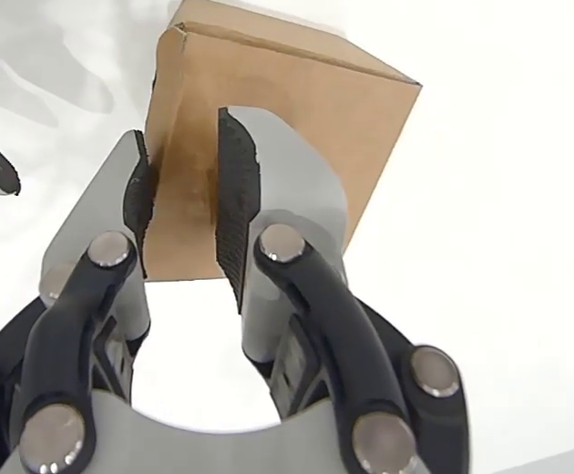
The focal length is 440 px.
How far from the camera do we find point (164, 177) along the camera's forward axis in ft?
0.37

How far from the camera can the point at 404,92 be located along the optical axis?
0.14 meters

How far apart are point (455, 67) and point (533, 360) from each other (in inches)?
9.38

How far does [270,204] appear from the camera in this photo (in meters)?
0.08

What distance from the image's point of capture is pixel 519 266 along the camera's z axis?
0.31 meters

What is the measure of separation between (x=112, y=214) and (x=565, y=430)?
0.45 meters

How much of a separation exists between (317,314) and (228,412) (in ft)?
0.98

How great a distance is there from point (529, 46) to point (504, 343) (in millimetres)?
209

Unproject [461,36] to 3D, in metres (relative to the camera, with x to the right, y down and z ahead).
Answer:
(0.087, -0.099, 0.215)

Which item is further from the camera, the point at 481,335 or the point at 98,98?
the point at 481,335

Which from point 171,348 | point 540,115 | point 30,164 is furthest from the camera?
point 171,348

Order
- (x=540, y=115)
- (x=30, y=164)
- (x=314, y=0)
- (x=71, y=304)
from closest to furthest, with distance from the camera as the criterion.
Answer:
(x=71, y=304) → (x=314, y=0) → (x=30, y=164) → (x=540, y=115)

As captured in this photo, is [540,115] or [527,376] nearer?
[540,115]

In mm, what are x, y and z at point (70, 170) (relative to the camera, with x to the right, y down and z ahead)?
(-120, -34, 224)

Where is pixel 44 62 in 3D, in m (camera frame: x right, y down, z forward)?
(-0.121, -0.083, 0.189)

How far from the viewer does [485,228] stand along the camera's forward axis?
285 mm

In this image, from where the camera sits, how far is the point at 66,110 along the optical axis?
0.672ft

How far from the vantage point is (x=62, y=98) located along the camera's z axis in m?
0.20

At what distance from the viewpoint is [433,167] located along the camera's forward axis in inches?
10.05

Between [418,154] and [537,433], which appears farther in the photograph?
[537,433]

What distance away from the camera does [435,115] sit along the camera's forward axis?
0.24 metres

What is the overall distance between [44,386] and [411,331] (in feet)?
0.94

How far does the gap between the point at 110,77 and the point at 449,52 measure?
0.17m
